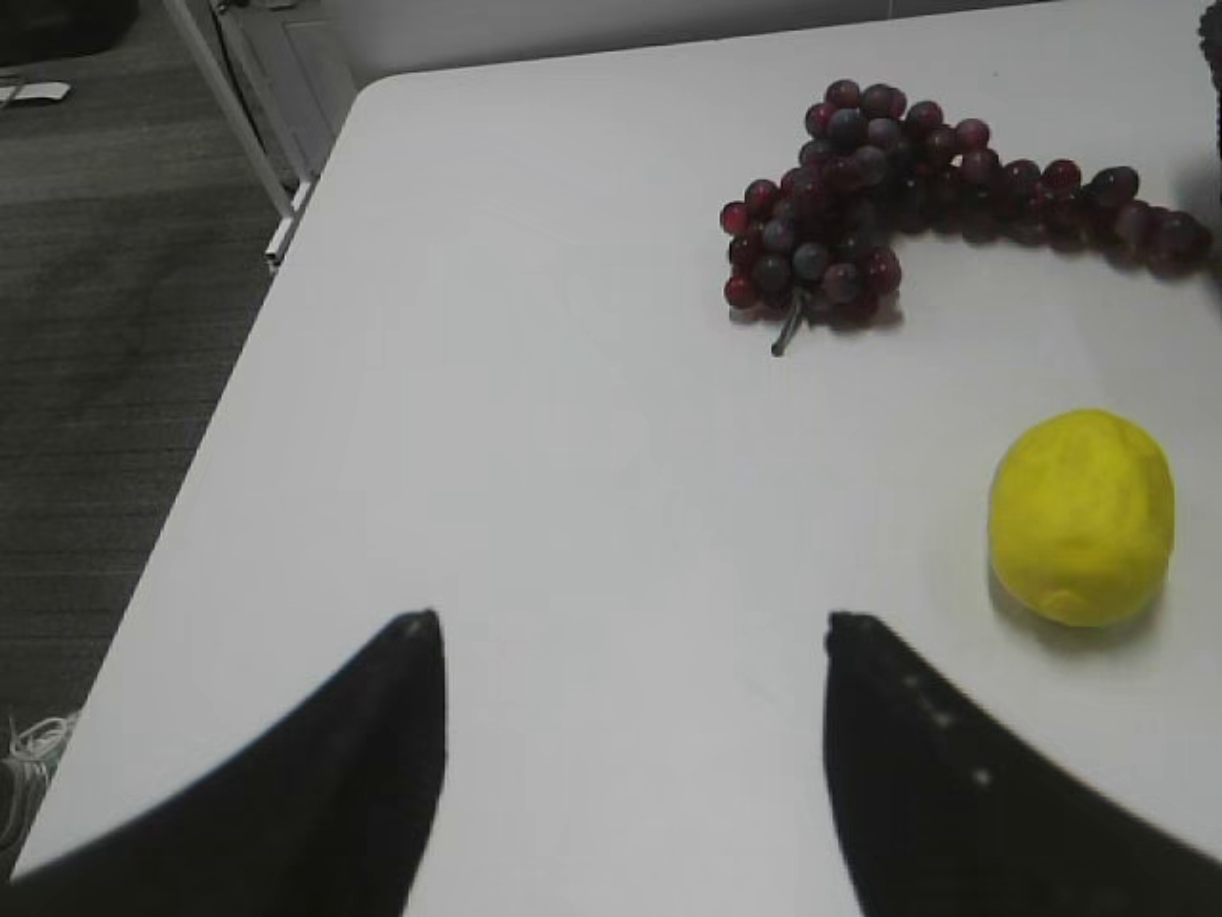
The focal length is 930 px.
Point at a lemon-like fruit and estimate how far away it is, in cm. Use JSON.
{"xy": [1079, 518], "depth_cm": 31.0}
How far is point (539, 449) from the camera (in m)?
0.431
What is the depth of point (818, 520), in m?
0.389
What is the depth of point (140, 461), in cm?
142.2
